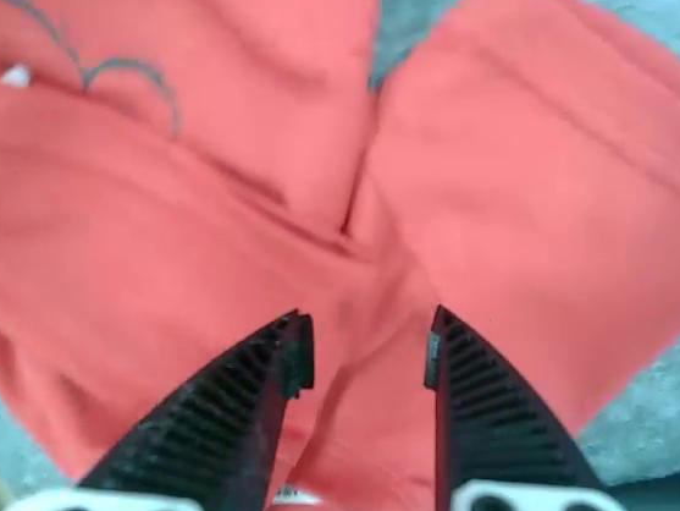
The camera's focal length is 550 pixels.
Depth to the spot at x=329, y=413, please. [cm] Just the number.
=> 19.1
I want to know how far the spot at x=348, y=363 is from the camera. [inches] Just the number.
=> 7.1
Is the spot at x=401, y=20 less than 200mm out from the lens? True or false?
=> True
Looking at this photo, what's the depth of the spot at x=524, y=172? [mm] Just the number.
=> 148
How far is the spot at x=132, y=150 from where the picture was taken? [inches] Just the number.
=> 6.1
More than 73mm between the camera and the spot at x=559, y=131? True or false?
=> True
